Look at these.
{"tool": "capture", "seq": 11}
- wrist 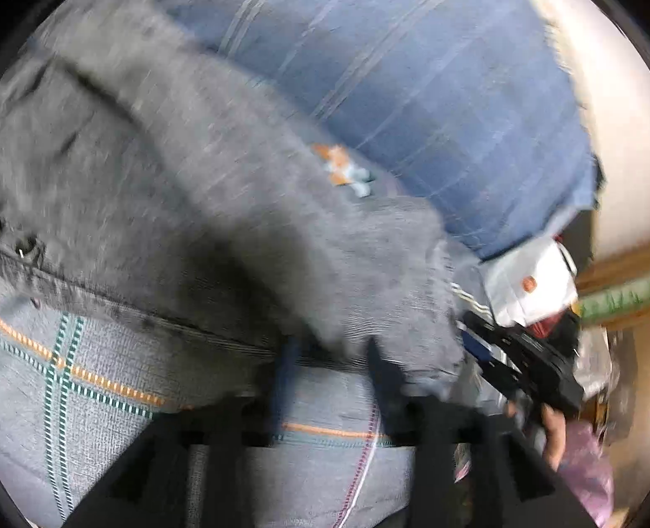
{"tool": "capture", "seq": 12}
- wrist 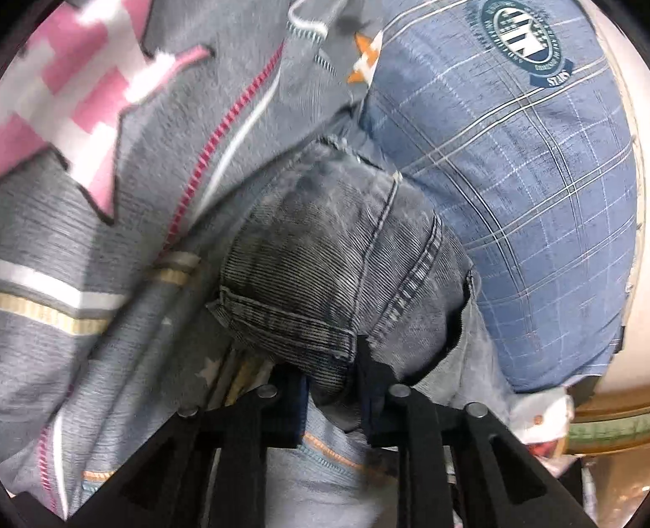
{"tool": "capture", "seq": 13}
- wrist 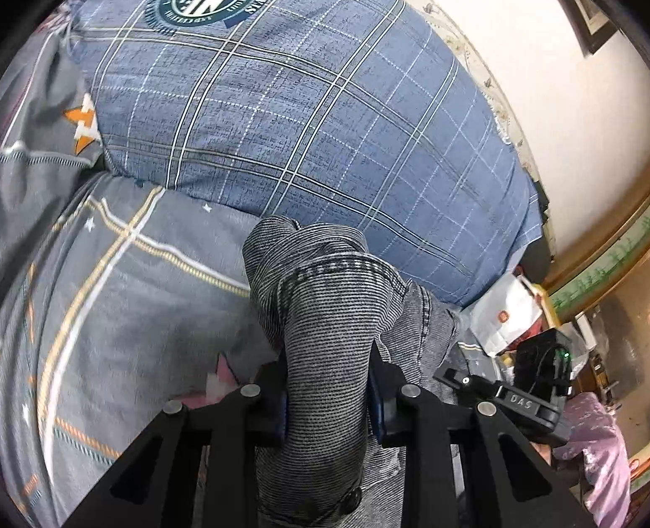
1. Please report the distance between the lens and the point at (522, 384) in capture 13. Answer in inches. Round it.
8 inches
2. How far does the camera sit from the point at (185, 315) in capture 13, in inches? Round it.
8 inches
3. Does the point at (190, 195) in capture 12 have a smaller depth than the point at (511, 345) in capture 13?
yes
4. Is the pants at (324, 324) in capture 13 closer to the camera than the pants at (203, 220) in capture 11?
yes
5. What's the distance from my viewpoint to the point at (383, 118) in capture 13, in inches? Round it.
14 inches
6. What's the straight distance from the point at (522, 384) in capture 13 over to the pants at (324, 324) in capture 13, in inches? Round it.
10 inches
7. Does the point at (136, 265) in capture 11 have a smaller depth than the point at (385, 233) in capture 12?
yes
